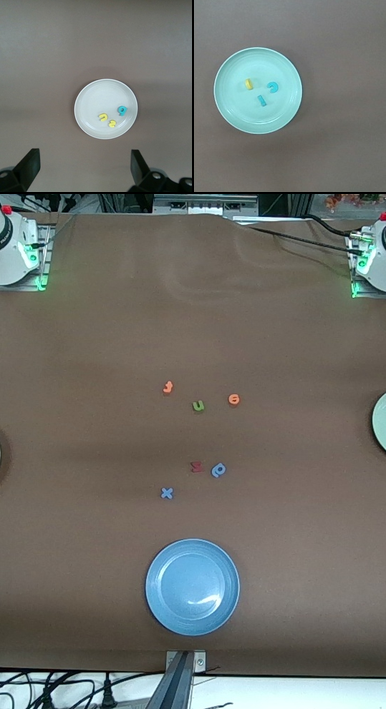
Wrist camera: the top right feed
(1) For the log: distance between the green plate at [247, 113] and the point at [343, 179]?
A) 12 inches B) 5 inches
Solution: A
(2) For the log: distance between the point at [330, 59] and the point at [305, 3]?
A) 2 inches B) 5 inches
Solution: B
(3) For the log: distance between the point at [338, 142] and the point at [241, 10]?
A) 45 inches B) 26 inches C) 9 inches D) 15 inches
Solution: D
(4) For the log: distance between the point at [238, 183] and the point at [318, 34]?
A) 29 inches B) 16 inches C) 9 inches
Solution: B
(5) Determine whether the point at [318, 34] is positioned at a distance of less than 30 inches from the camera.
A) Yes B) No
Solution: A
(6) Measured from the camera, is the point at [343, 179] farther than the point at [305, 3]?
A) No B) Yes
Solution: B
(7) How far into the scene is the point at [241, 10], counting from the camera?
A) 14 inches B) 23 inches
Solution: B
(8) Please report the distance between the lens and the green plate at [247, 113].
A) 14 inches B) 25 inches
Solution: B
